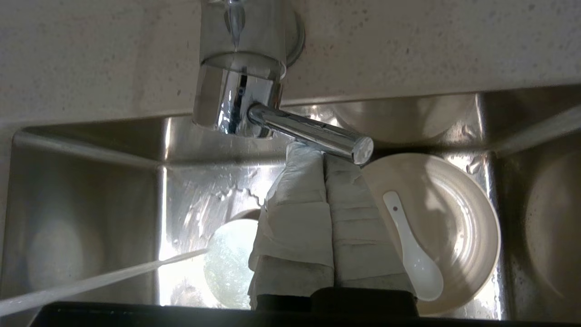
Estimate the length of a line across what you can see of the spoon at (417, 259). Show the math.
Real size ≈ 14.1 cm
Endpoints: (388, 192), (435, 299)
Size in the image = √((435 − 388)² + (299 − 192)²) = 117 px
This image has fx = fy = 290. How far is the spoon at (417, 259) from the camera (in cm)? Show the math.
Distance from the camera = focal length × real size ÷ size in the image = 290 × 14.1 ÷ 117 = 34.9 cm
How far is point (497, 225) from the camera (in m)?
0.346
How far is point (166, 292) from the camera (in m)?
0.454
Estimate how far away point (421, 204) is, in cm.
38.2
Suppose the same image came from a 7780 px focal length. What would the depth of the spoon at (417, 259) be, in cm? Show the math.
Distance from the camera = focal length × real size ÷ size in the image = 7780 × 14.1 ÷ 117 = 937.6 cm
